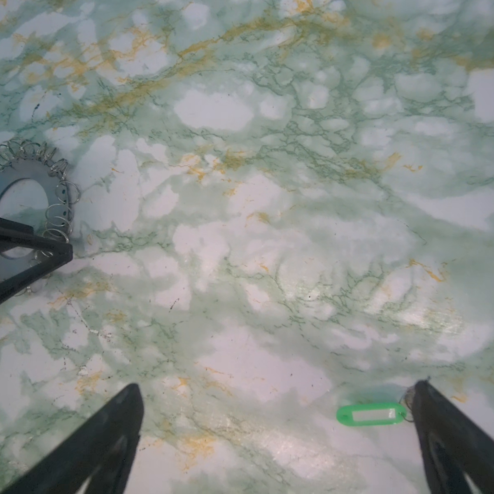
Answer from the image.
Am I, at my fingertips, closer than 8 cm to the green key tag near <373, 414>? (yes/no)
No.
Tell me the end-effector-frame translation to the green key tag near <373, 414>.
Right 7.3 cm, down 10.5 cm, forward 6.5 cm.
